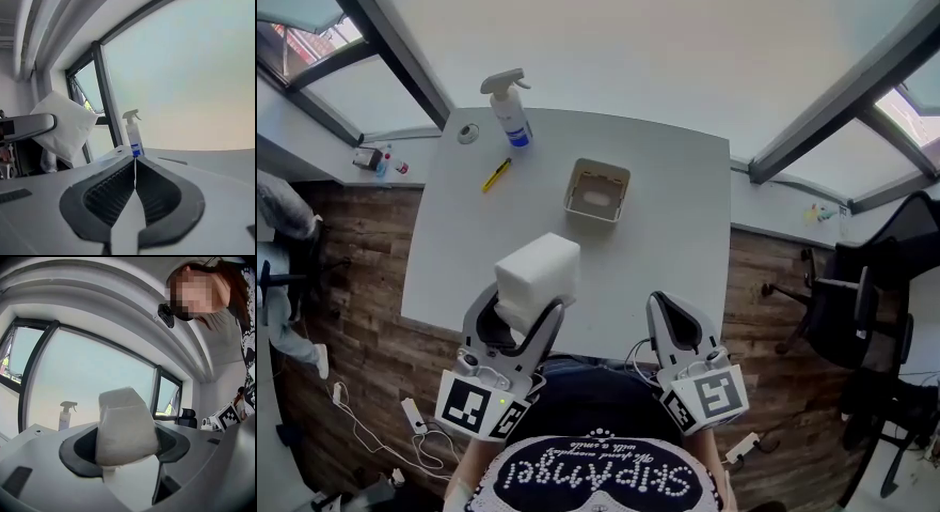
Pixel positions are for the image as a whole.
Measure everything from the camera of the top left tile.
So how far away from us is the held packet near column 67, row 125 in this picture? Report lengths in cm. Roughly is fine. 17 cm
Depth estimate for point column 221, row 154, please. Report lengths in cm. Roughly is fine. 40 cm
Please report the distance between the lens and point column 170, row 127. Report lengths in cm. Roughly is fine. 91 cm
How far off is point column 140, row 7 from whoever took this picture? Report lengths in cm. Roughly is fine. 62 cm
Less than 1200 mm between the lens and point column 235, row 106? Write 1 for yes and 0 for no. 1
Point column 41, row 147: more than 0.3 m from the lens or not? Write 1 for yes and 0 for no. 0
